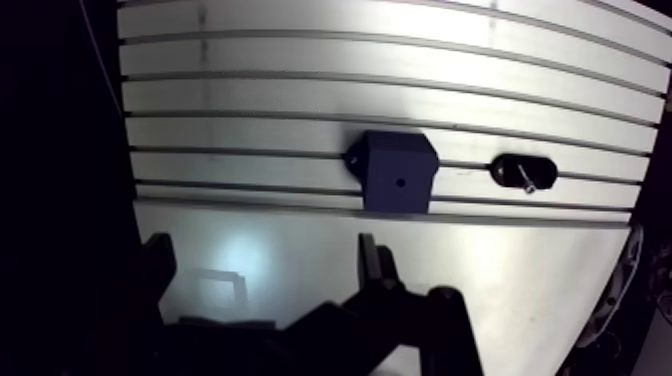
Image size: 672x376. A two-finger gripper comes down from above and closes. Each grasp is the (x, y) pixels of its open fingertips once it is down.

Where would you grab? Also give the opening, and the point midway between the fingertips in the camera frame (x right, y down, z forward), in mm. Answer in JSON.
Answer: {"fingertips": [[533, 195], [545, 151]], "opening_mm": 66, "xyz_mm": [283, -33, 468]}

